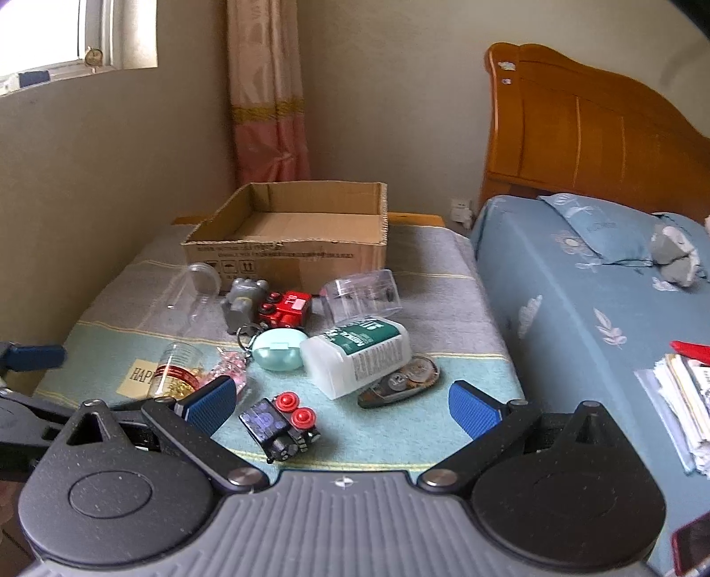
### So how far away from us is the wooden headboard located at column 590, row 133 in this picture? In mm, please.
883 millimeters

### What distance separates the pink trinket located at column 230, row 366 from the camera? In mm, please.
294 millimeters

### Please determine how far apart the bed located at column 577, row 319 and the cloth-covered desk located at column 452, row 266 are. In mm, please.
327 millimeters

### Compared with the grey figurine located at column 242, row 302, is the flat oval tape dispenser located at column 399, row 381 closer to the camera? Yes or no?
yes

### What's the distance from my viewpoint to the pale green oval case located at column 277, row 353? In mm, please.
315 millimeters

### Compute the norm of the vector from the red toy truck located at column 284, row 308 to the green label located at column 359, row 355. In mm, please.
123 millimeters

